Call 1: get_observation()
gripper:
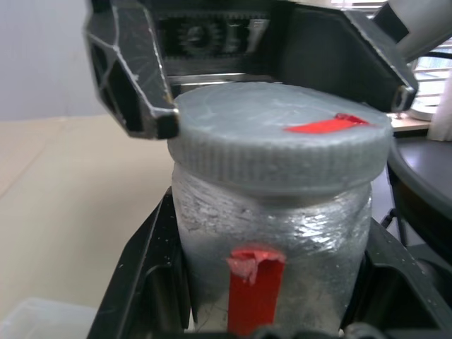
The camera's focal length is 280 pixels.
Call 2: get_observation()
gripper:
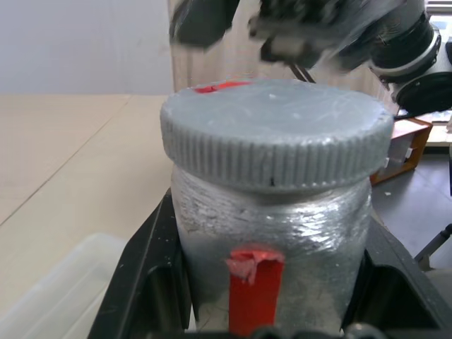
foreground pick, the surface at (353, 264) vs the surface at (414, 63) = surface at (353, 264)
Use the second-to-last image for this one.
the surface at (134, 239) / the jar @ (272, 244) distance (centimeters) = 3
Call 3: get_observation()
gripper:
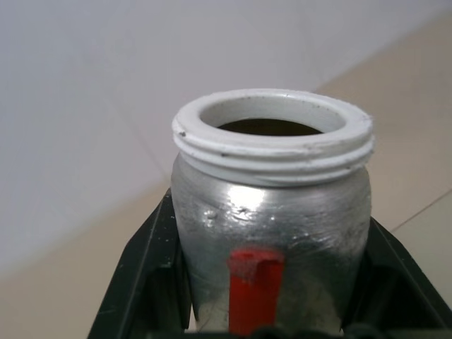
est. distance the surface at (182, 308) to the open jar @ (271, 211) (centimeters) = 3
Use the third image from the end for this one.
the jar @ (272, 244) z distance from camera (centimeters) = 5
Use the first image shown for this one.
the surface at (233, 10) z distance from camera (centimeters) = 8
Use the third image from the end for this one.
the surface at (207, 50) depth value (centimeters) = 9
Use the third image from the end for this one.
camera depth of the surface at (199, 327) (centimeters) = 7
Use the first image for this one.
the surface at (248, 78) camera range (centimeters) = 10
